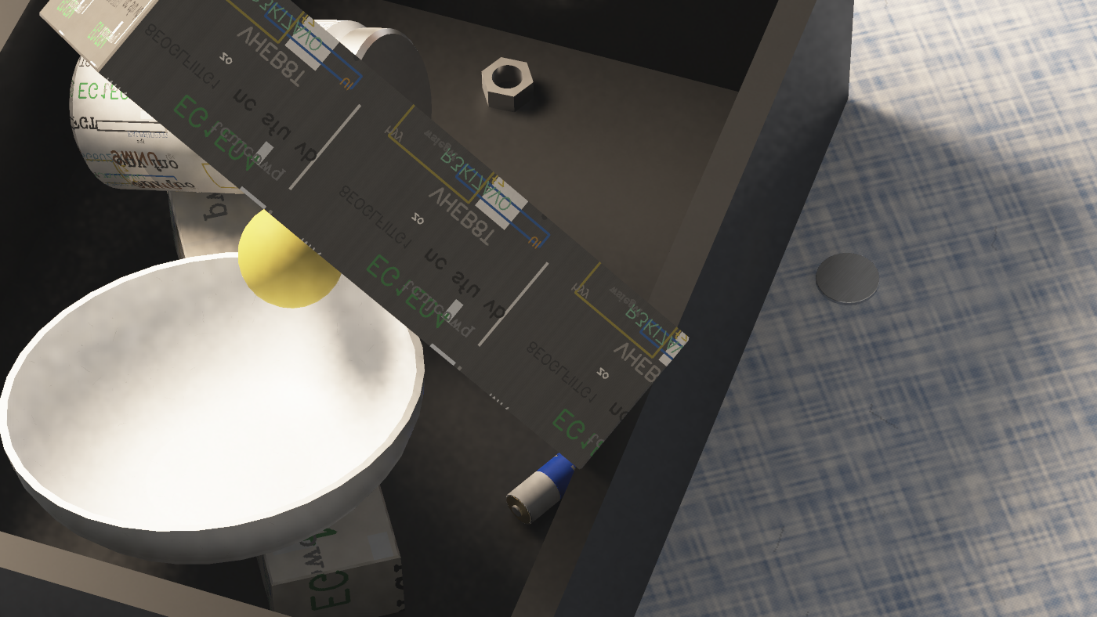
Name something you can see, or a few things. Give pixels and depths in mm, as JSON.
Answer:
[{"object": "coin", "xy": [847, 279], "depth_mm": 1698}, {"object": "box", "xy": [387, 203], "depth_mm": 1400}]

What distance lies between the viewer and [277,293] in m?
1.576

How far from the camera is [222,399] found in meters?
1.615

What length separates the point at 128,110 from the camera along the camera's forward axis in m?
1.637

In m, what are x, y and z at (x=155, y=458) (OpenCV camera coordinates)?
(-0.147, 0.056, 1.594)

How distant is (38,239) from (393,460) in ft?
0.830

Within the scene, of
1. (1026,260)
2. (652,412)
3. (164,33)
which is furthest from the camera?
(1026,260)

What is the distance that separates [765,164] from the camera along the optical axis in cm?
161.7

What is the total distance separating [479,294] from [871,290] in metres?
0.319

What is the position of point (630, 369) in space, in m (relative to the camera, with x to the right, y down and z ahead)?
(0.028, 0.020, 1.430)

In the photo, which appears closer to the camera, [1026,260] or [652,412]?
[652,412]

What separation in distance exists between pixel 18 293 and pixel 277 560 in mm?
195

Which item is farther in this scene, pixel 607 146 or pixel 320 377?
pixel 607 146

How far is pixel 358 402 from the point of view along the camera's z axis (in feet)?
5.232

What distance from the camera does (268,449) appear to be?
159.1cm

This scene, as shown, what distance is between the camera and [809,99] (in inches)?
65.86

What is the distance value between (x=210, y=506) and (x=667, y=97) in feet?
0.988

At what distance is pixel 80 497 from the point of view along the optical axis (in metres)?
1.568
